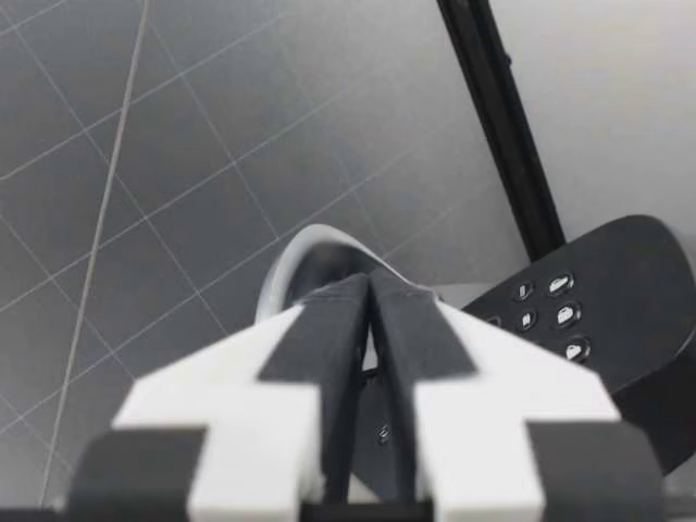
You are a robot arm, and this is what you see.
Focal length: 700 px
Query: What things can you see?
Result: Gripper fingers, a black device with buttons, a dark curved object with a pale rim, a black bar, a thin pale line and a grey gridded surface.
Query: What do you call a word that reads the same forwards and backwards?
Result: It is called a palindrome.
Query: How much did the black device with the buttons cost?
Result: I can't tell its price from what I see.
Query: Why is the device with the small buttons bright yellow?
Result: The device with the small buttons is actually black, not yellow.
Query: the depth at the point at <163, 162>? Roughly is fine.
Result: About 322 millimetres.
